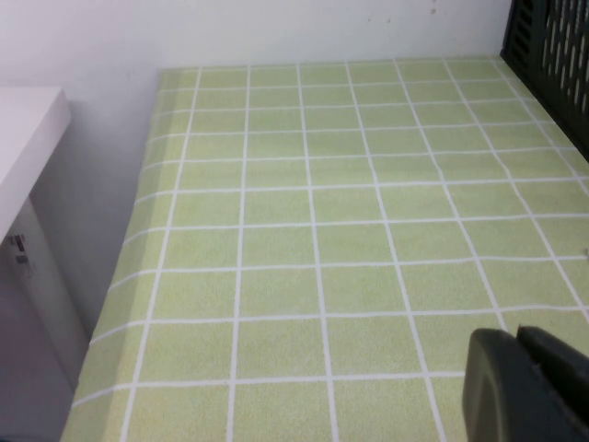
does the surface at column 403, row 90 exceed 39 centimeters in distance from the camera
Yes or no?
Yes.
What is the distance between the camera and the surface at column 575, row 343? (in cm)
30.6 centimeters.
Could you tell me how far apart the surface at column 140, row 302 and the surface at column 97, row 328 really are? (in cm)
2.8 centimeters.
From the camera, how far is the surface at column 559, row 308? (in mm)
325 millimeters.
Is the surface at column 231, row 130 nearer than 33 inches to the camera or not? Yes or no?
Yes.
